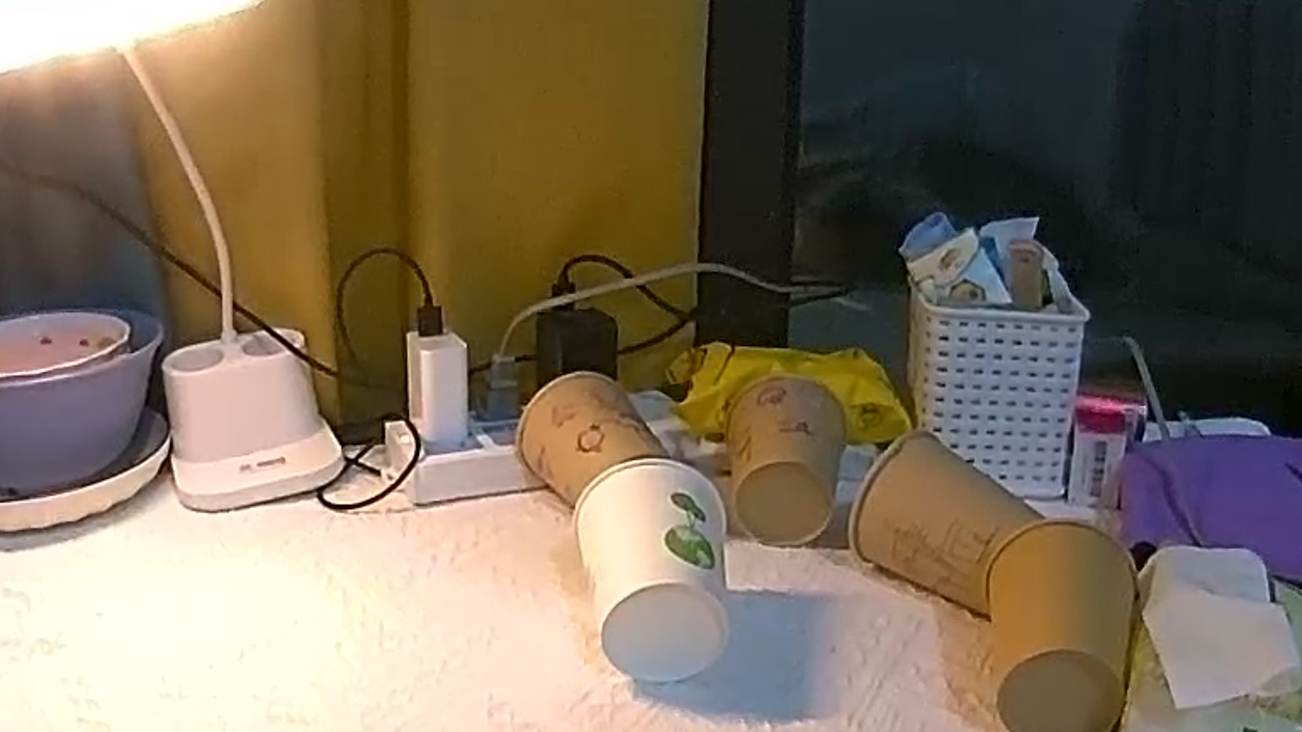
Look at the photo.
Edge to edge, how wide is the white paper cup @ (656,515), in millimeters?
about 55 millimetres
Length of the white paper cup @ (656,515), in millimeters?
about 98 millimetres
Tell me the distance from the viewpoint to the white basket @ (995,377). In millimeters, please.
about 560 millimetres
